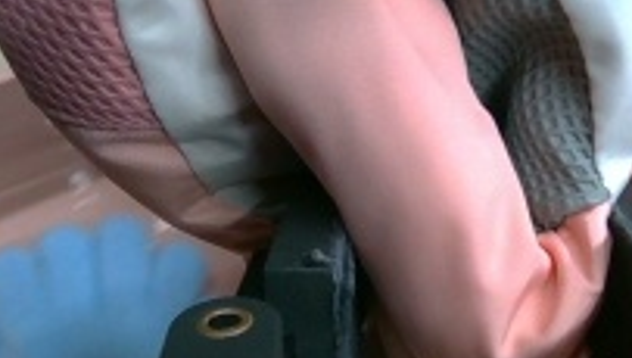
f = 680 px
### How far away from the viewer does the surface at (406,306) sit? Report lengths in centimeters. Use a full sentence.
The z-distance from the camera to the surface at (406,306) is 8.0 centimeters.

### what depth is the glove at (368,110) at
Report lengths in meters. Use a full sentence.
The estimated depth of the glove at (368,110) from the camera is 0.073 meters.

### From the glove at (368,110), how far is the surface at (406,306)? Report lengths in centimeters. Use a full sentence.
In the real scene, the glove at (368,110) and the surface at (406,306) are separated by 2.4 centimeters, point to point.

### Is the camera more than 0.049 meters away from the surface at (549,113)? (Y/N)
Y

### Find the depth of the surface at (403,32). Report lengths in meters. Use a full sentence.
Measured from the camera, the surface at (403,32) is 0.072 meters away.

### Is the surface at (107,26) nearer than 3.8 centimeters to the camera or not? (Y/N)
N

